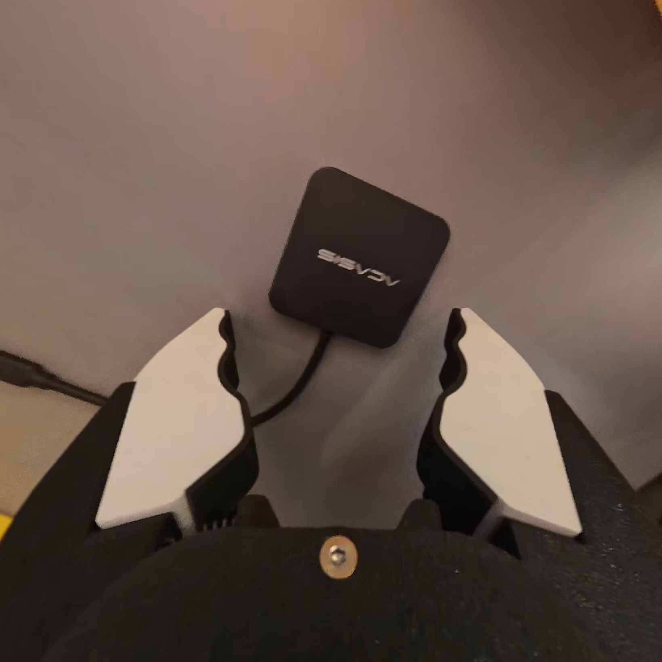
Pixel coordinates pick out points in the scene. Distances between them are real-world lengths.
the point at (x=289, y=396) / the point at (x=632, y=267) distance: 18 cm
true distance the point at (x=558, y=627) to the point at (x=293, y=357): 13 cm
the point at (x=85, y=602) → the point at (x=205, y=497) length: 2 cm
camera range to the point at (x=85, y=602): 5 cm
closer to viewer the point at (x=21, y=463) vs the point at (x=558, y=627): the point at (x=558, y=627)
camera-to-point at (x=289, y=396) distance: 16 cm
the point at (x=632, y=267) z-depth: 15 cm
